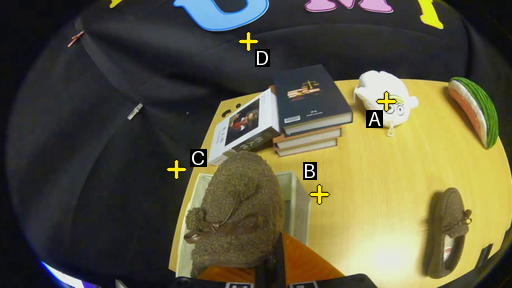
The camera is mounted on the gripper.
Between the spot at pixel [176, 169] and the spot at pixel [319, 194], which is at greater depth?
spot at pixel [176, 169]
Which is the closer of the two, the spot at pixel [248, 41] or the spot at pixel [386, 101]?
spot at pixel [386, 101]
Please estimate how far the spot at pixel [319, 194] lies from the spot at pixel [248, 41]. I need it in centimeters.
64.2
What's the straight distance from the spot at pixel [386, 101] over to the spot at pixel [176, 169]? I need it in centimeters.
98.3
